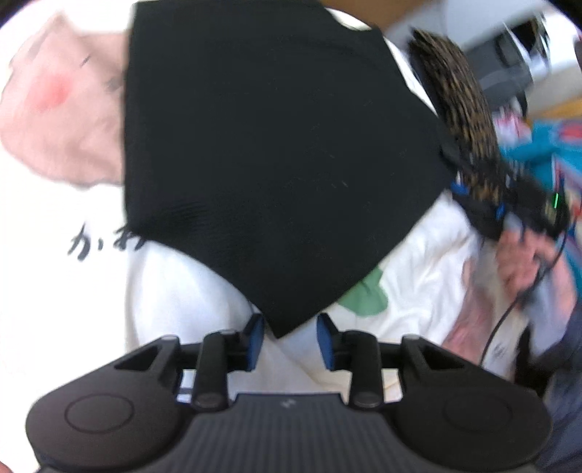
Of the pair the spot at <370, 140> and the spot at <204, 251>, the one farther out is the spot at <370, 140>.
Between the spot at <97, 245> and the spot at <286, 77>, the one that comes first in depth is the spot at <97, 245>.
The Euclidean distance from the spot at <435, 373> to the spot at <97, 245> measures one hundred fifty-one millimetres.
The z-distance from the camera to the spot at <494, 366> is three hundred twenty millimetres.
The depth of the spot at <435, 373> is sixty-five millimetres.
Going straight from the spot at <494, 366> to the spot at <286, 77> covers four hundred eighty-three millimetres.
